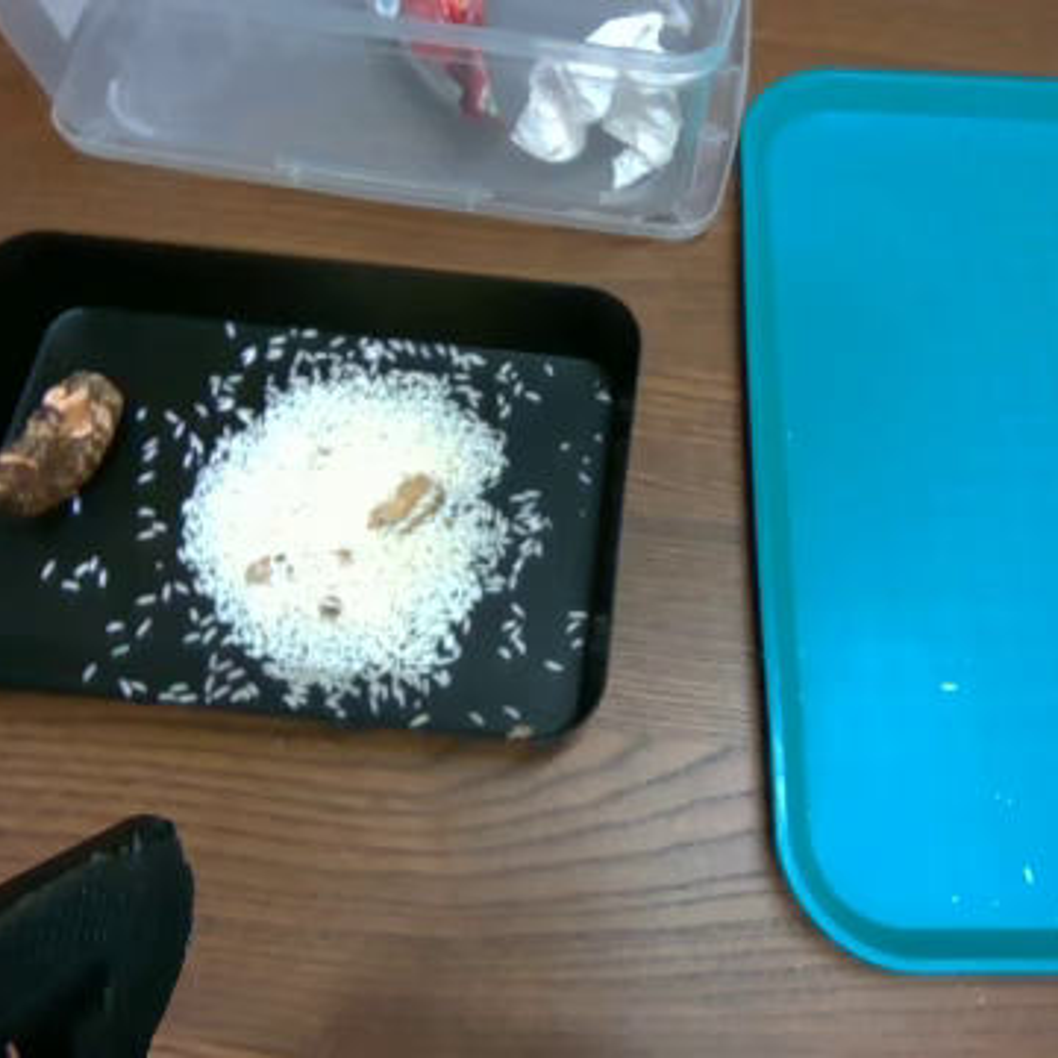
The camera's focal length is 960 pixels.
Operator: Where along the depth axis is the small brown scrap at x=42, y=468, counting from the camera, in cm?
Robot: Roughly 35.8 cm.
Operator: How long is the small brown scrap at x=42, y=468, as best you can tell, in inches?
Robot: around 2.4 in
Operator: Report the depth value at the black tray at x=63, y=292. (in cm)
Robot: Approximately 40.1 cm.
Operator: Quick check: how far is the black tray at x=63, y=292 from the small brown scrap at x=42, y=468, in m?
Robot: The distance is about 0.091 m.
